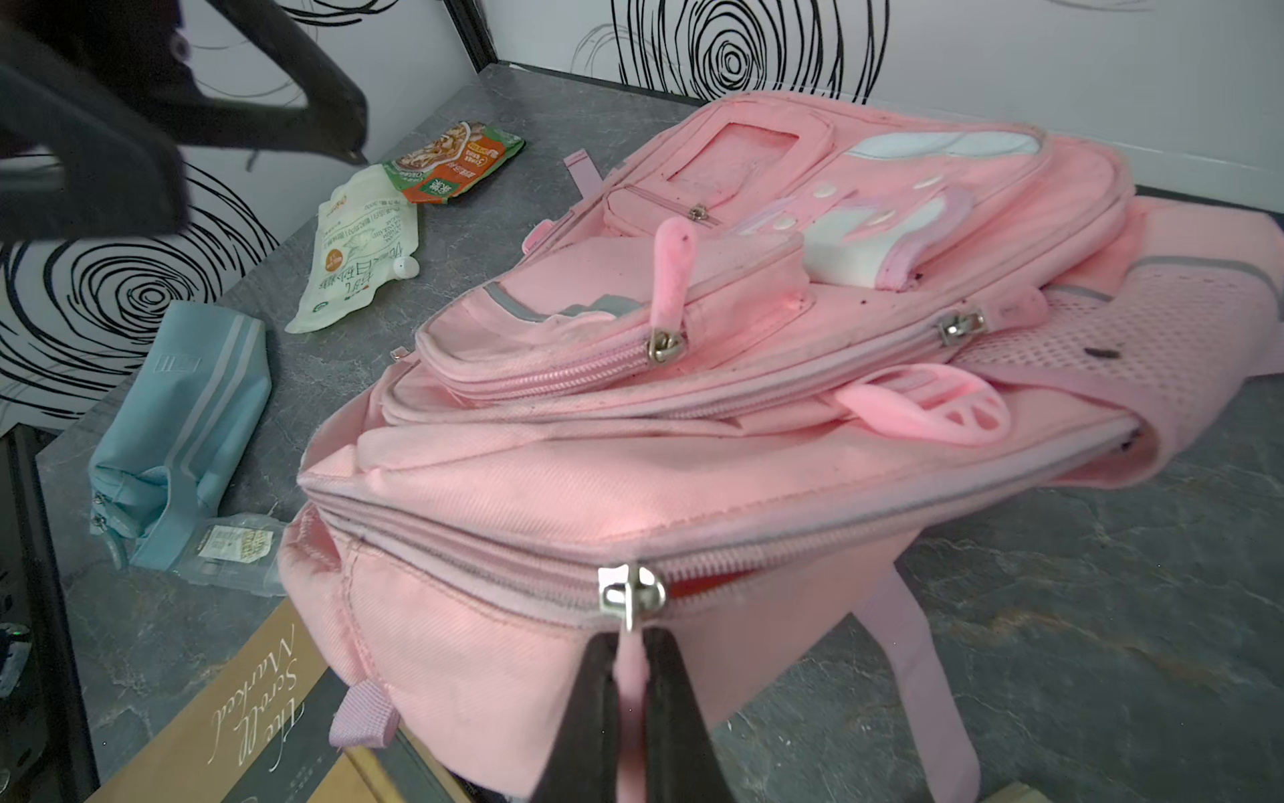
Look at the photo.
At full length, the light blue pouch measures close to 0.235 m.
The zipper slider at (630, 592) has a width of 0.013 m.
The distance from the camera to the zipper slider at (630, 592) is 0.083 m.
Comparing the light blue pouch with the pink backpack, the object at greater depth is the light blue pouch.
